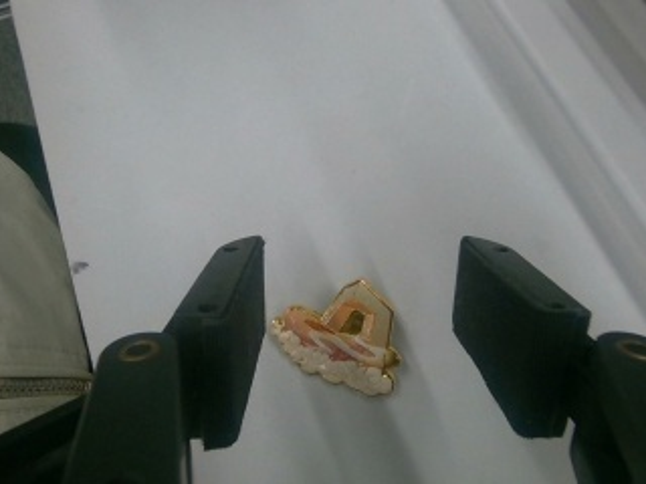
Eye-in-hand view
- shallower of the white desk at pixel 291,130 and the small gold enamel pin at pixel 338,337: the small gold enamel pin
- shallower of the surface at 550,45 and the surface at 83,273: the surface at 83,273
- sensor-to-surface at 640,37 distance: 0.16 m
